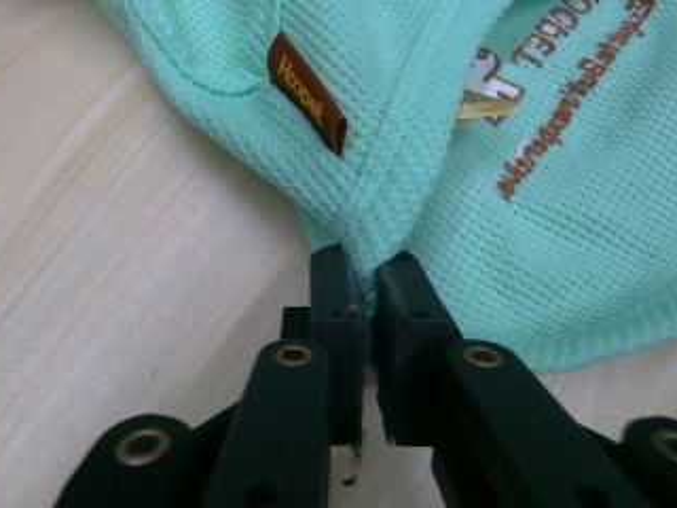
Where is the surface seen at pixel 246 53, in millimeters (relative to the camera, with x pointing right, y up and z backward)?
(-23, 49, -111)

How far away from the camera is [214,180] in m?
0.12

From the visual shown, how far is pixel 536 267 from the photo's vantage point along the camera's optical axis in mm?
103

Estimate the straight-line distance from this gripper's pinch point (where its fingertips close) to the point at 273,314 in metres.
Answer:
0.02

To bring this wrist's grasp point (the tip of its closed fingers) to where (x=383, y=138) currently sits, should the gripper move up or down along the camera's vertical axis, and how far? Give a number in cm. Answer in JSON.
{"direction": "up", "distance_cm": 3.1}

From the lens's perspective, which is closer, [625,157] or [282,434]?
[282,434]

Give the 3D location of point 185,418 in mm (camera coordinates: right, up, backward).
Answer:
(-35, -38, -104)

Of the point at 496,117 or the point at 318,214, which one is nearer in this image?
the point at 318,214

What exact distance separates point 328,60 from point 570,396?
91 millimetres

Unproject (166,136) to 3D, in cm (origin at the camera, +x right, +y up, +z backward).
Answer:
(-4.8, 3.2, -12.5)

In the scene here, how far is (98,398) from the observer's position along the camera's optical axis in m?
0.10

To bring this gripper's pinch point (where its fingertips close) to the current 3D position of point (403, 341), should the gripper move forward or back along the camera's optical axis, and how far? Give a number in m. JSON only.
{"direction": "back", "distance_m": 0.039}

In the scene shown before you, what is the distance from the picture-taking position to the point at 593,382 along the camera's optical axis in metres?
0.10

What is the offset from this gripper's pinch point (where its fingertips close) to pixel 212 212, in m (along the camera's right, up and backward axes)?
(-0.038, 0.018, -0.006)

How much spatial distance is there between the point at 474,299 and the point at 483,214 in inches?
0.76

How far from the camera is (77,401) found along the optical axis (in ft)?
0.34

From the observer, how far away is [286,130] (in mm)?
100

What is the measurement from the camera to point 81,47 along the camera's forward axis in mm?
131

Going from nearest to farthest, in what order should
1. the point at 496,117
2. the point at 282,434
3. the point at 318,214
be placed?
the point at 282,434
the point at 318,214
the point at 496,117

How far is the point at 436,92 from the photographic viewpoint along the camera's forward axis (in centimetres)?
9.9

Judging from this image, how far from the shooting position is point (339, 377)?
0.07m

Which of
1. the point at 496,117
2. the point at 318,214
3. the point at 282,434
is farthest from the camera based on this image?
the point at 496,117

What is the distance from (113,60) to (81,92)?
13mm

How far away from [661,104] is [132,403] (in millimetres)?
151

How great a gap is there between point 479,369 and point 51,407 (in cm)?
9.5

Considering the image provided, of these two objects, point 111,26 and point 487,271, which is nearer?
point 487,271

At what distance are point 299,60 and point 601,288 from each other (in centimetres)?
8.3
